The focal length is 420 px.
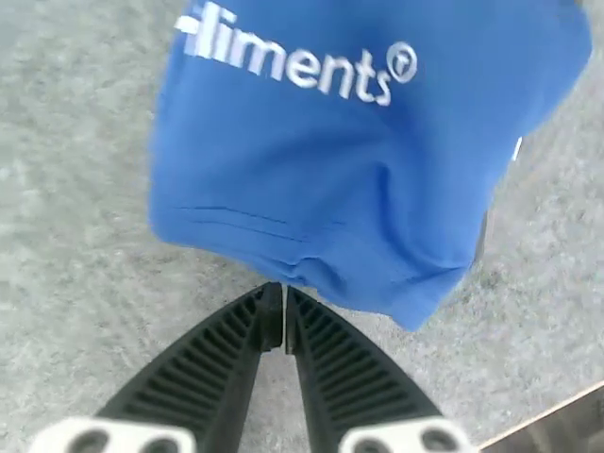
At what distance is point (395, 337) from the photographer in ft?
0.870

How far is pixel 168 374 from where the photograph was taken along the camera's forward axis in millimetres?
92

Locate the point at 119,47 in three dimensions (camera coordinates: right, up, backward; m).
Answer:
(-0.103, 0.096, -0.229)

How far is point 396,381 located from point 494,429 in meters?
0.236

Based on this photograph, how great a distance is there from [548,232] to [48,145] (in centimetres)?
29.4

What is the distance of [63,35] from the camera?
227mm

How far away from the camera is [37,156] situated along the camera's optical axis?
23.6cm

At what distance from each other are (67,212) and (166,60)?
10.2cm

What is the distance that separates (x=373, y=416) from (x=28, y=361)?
0.256 meters

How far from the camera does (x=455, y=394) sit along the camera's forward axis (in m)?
0.274

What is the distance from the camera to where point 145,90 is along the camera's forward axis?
0.233 meters

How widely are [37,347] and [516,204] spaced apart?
0.300 metres

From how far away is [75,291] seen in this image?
0.824 ft

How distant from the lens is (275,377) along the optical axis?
0.266 metres

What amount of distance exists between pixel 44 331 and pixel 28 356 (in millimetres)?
19

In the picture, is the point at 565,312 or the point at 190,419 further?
the point at 565,312

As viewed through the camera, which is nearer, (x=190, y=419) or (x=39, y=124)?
(x=190, y=419)

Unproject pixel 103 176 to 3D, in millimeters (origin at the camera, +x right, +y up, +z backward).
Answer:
(-116, 28, -240)

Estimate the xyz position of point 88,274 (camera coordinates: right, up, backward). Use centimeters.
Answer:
(-13.0, -2.8, -25.0)

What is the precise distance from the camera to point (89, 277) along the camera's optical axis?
250 mm
